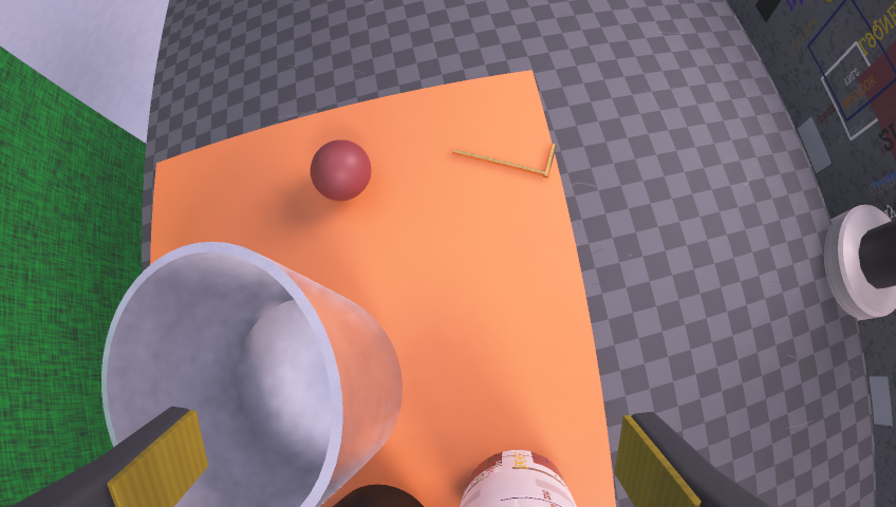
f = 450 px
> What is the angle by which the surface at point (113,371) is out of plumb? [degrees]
2°.
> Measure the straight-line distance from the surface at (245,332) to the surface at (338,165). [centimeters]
13.8 centimetres.
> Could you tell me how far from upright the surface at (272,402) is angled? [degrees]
90°.
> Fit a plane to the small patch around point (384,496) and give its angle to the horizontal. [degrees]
90°.
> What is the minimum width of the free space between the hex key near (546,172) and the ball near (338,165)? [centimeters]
5.9 centimetres.
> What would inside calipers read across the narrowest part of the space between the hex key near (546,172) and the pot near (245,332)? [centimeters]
12.5 centimetres.
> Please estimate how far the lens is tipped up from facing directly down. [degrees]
14°.
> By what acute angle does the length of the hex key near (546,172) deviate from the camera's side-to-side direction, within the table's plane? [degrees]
17°.
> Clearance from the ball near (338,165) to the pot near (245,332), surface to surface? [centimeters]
6.0 centimetres.
